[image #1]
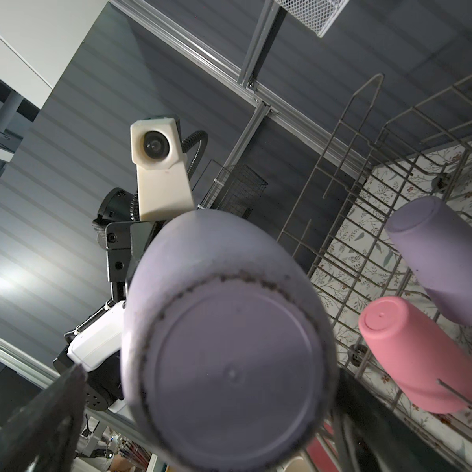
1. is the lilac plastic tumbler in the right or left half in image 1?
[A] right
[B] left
[A]
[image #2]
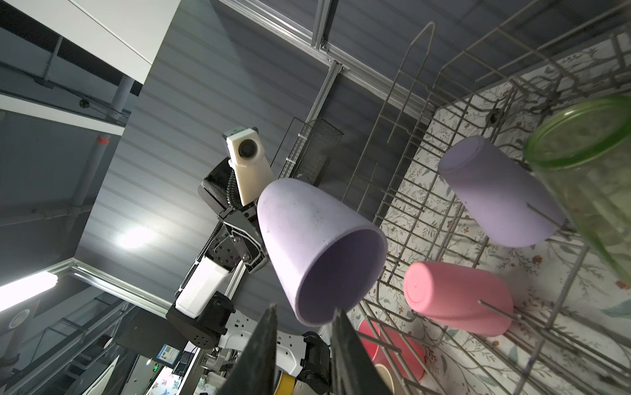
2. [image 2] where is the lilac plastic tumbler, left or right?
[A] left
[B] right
[B]
